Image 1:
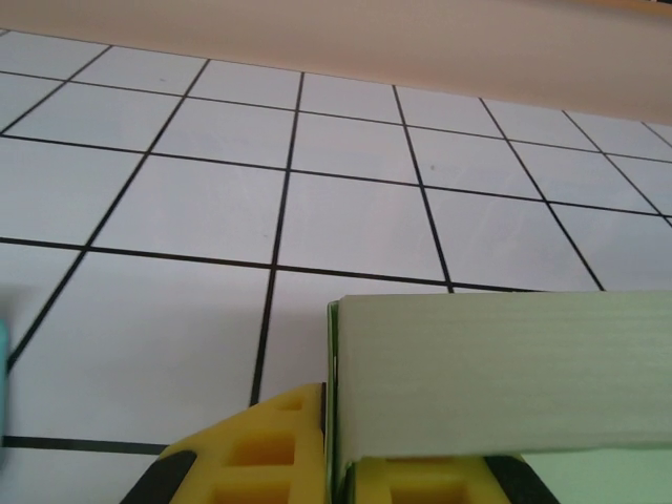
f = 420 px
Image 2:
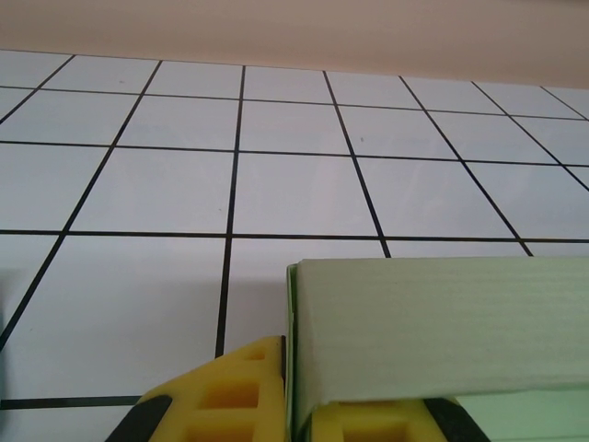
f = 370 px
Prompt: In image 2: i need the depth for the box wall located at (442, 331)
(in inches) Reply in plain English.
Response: Estimated at 2.7 inches.

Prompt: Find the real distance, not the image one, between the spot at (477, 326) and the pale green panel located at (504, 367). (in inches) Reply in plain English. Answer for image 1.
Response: Roughly 0.4 inches.

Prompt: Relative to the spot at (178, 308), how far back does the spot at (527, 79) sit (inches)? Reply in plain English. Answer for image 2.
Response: I'd say 12.5 inches.

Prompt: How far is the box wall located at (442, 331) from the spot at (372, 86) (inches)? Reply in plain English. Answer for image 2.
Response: The distance is about 16.4 inches.

